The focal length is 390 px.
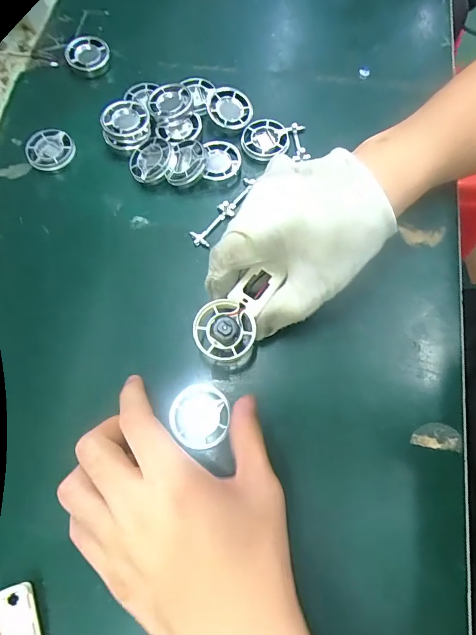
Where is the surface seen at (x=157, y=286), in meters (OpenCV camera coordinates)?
(-0.061, -0.023, 0.293)

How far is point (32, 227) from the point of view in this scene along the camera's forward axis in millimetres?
308

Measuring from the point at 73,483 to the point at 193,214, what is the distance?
8.06 inches

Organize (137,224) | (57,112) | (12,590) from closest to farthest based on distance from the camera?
1. (12,590)
2. (137,224)
3. (57,112)

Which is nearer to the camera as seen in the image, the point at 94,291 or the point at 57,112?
the point at 94,291

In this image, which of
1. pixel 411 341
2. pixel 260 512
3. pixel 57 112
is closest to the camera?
pixel 260 512

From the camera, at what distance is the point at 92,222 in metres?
0.307

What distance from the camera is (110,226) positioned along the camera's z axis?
307 millimetres

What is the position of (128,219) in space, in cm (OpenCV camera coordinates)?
(-8.7, -7.8, 30.7)

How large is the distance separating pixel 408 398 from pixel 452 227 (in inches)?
5.46

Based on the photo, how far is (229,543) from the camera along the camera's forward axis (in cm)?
17.9

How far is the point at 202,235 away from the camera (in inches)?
11.56

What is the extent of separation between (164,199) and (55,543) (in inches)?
9.94

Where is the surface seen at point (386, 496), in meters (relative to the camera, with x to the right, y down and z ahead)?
(0.092, 0.111, 0.241)

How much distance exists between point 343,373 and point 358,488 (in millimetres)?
73

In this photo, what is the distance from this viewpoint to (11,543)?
232mm

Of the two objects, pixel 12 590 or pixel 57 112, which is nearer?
pixel 12 590

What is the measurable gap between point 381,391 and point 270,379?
75 mm

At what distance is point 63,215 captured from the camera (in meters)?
0.310

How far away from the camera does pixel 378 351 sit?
27.0cm

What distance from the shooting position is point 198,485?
19.0 centimetres

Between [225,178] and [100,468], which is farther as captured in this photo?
[225,178]

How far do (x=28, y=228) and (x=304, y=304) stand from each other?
0.748 feet
